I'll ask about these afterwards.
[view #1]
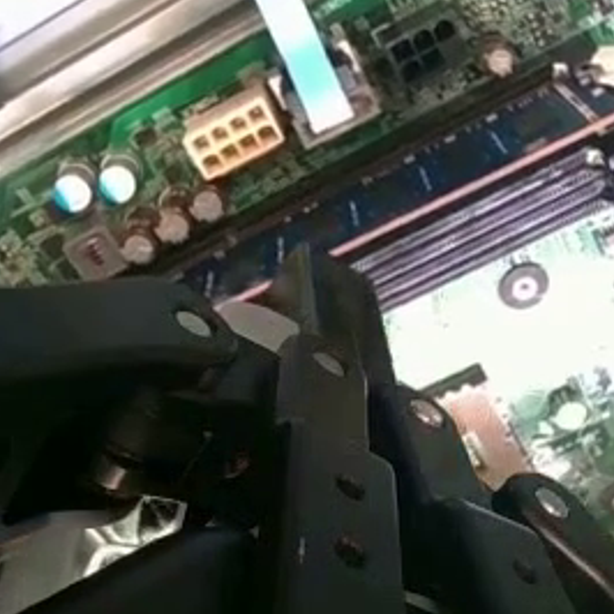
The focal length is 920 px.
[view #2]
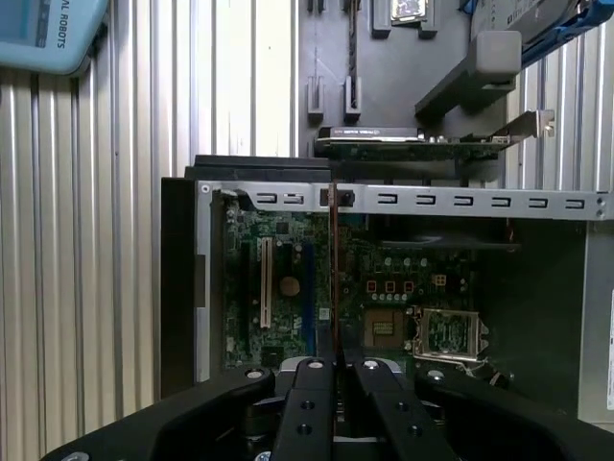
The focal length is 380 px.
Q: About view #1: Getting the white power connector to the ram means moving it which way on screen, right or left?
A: Right
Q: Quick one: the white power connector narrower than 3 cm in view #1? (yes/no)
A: Yes
